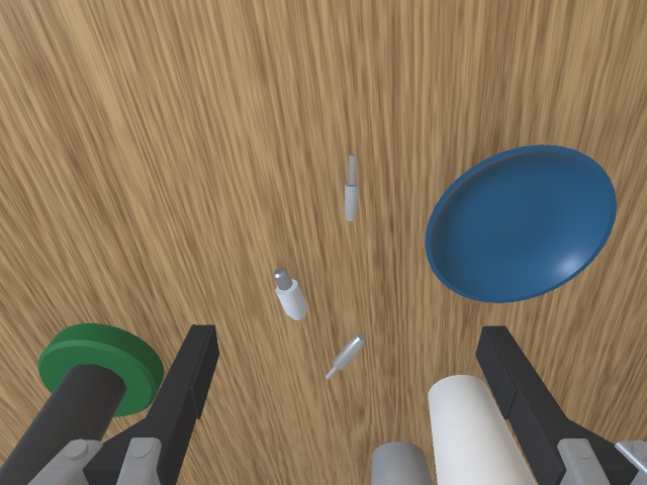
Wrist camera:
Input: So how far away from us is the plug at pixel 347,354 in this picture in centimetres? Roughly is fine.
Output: 31
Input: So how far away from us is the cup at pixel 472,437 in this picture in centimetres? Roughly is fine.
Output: 28
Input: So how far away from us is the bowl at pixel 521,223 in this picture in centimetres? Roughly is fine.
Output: 25
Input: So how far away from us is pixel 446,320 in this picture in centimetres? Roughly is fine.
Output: 30
